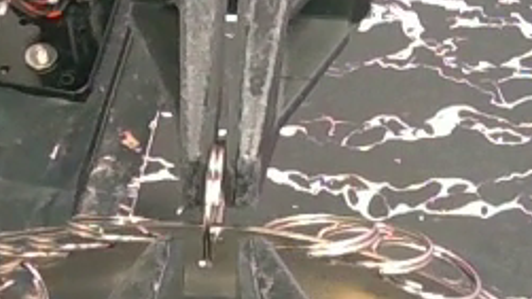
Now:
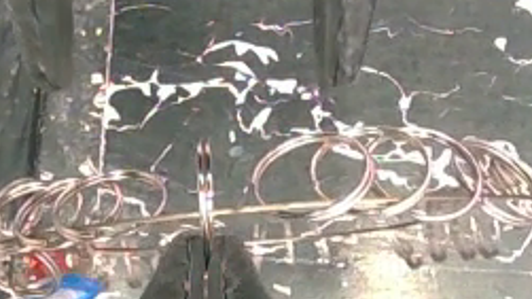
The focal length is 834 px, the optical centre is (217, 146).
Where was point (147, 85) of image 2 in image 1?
out of view
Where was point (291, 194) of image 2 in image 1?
out of view
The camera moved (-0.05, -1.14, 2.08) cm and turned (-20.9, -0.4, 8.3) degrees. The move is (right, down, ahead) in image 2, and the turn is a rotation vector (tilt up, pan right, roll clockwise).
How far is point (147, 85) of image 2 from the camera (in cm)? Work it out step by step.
Match in image 1: out of view, so can't triangulate
Estimated depth ~ 41.6 cm
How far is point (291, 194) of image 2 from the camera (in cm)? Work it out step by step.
Match in image 1: out of view, so can't triangulate
Estimated depth ~ 40.2 cm
